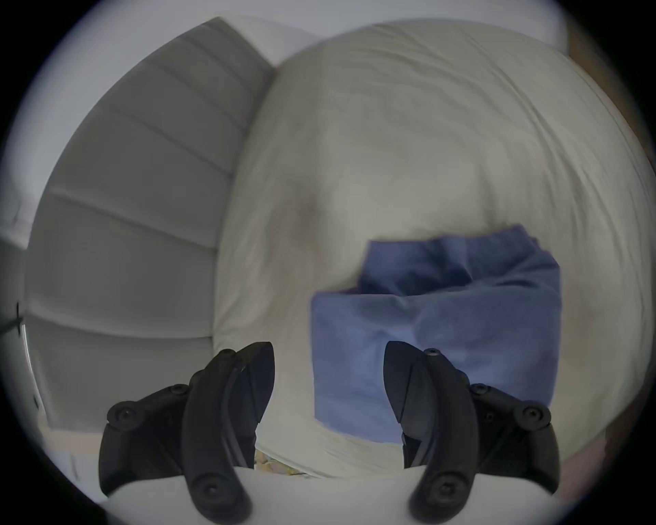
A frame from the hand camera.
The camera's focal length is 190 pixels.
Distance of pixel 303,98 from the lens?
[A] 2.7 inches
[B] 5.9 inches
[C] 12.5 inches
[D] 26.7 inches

C

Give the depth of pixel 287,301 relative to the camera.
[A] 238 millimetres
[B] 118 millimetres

A

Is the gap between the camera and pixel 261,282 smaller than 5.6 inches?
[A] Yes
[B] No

B

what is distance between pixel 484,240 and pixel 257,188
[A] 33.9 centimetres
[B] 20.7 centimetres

A

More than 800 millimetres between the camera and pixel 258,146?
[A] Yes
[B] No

B

